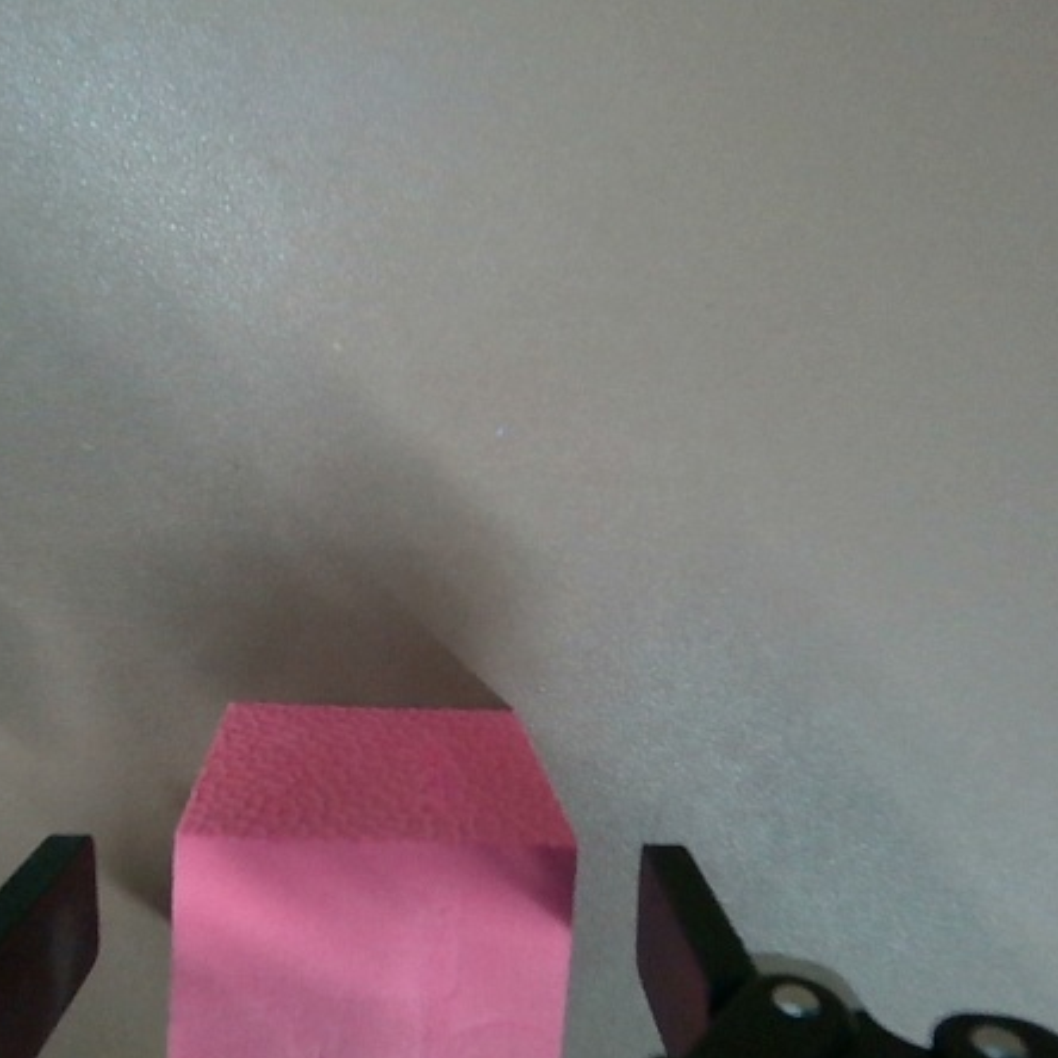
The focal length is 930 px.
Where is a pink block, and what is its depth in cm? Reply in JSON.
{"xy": [375, 890], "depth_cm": 13.6}
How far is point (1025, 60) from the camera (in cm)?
18.4
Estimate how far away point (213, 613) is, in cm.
19.0
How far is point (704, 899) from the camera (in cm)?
13.1
